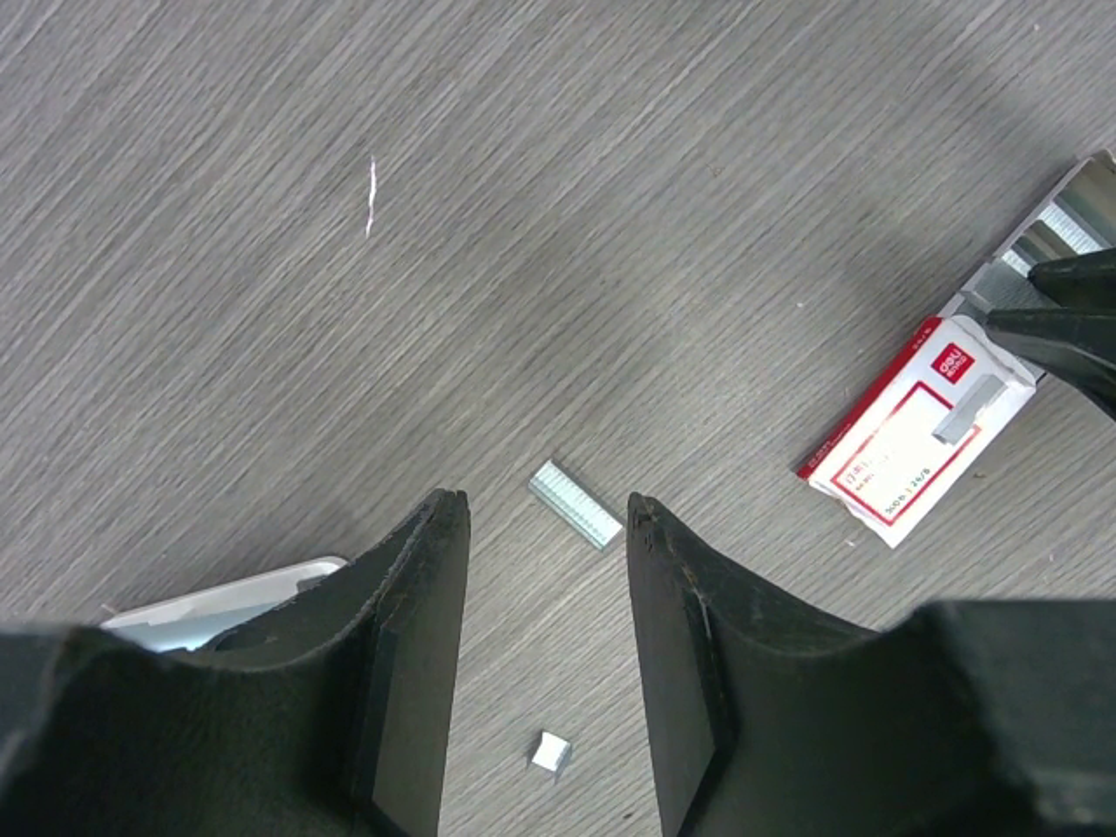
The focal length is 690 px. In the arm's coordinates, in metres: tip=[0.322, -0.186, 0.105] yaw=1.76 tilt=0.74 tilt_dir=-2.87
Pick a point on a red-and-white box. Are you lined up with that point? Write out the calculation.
Red-and-white box: at (951, 391)
Going straight down, the gripper lands at: (565, 438)
Offset right in the image ≈ 0.123 m
Offset up in the image ≈ 0.018 m
Image right, in the arm's axes = (cos(yaw), sin(yaw)) = (cos(1.76), sin(1.76)) = (-0.188, 0.982)
Image up, in the arm's axes = (-sin(yaw), cos(yaw)) = (-0.982, -0.188)
Move = offset right · image right + offset up · image up = 0.123 · (-0.188, 0.982) + 0.018 · (-0.982, -0.188) = (-0.041, 0.117) m
Goal = tip + move = (0.322, -0.186) + (-0.041, 0.117) = (0.281, -0.069) m
Length of the move = √((-0.041)² + 0.117²) = 0.124 m
Lined up (within 0.02 m)? 0.124 ≥ 0.02, so no
